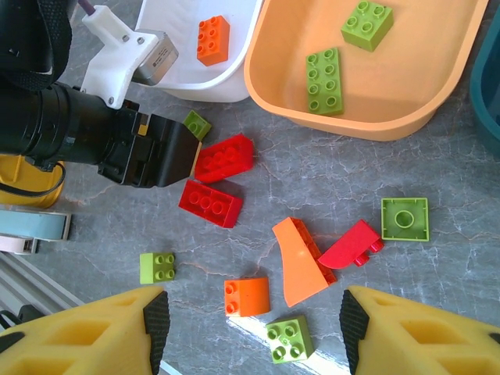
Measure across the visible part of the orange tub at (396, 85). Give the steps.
Real span ≈ 15.8 cm
Edges: (244, 70), (462, 70)
Span in the image = 462 - 244 = 218 px
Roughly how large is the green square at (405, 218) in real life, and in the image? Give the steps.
Real span ≈ 3.2 cm
Edges: (405, 198), (405, 240)
Span in the image = 240 - 198 = 42 px
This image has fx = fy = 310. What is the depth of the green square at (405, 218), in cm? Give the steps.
Distance = focal length · real span / span in the image = 310 · 3.2 / 42 = 23.6 cm
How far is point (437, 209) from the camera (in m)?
0.236
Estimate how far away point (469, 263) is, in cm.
22.1
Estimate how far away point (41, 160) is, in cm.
22.1
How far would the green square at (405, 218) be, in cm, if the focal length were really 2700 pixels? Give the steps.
Distance = focal length · real span / span in the image = 2700 · 3.2 / 42 = 205.7 cm
